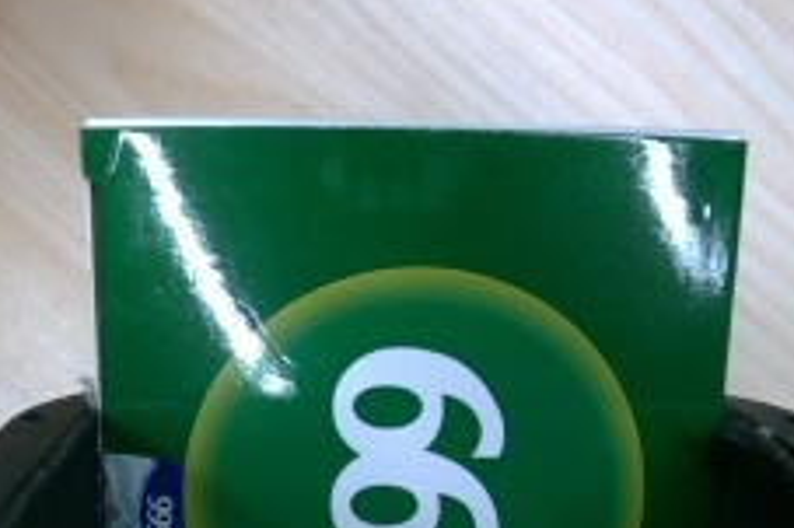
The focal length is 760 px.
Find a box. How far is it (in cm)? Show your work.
Pixel: (410, 305)
Opposite edges: (117, 459), (704, 459)
Apparent size = 704 - 117 = 587 px
True size ≈ 6.8 cm
Distance from the camera = focal length * true size / apparent size = 760 * 6.8 / 587 = 8.8 cm
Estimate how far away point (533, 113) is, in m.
0.23
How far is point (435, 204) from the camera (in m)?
0.08
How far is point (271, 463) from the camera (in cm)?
8.8
